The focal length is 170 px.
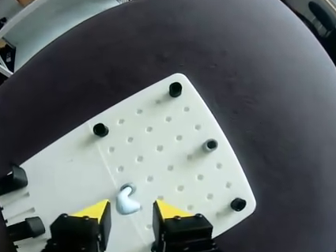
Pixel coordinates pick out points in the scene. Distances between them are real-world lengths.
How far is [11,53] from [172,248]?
1907mm

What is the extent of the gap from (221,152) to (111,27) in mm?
218

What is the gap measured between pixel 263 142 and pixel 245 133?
0.024 m

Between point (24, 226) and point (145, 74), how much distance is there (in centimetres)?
22.0

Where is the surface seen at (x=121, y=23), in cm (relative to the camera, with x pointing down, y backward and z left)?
(-15.5, -20.8, 6.1)

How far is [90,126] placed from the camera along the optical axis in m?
0.155

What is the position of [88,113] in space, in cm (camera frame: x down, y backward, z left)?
(-1.4, -16.7, 8.5)

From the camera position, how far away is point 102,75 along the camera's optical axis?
18.0cm

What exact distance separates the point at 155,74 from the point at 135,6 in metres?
0.151

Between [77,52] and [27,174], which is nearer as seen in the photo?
[27,174]

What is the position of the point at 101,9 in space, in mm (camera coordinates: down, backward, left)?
(-1002, -1065, 486)

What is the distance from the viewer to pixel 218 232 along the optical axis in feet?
0.419

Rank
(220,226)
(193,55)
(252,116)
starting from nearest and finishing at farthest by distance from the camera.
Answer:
(220,226), (252,116), (193,55)

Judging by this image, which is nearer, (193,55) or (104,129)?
(104,129)

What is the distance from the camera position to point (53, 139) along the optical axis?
0.521 ft

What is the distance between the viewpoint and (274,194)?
0.470ft

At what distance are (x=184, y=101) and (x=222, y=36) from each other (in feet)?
0.407

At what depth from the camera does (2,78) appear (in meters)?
0.894

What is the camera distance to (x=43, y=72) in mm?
188

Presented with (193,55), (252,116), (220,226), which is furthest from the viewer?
(193,55)

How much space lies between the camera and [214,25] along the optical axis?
20.5cm

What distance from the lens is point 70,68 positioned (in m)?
0.186
